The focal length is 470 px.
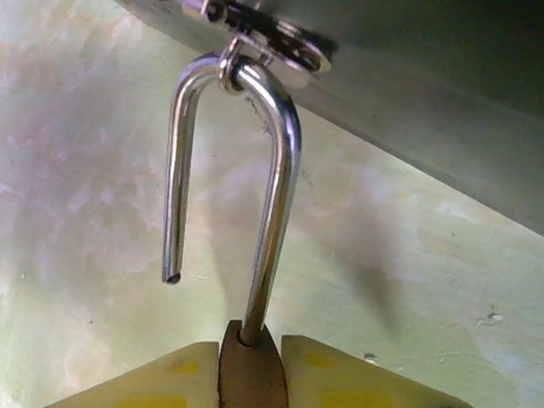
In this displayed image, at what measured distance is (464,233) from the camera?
0.10 metres

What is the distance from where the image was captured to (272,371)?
3.27 inches

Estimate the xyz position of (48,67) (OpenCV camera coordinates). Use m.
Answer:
(-0.100, -0.061, 0.199)

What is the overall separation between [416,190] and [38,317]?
136mm

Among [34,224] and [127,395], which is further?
[34,224]

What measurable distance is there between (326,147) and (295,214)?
1.9cm

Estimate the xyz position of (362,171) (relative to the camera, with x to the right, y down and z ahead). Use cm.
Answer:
(2.2, -0.8, 11.4)

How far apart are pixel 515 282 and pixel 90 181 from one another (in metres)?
0.14

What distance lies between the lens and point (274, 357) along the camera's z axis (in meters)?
0.09

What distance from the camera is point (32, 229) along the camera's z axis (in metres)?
0.18

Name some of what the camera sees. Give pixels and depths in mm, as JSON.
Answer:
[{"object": "small brass padlock", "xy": [252, 395], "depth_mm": 79}]

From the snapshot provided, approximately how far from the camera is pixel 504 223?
96mm

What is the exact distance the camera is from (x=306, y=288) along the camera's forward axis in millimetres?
115

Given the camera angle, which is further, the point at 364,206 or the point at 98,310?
the point at 98,310

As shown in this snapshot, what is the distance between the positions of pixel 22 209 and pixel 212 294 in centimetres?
10.5

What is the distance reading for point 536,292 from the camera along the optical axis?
91 millimetres

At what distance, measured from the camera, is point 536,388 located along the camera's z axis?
88mm

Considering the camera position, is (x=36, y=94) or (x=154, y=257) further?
(x=36, y=94)
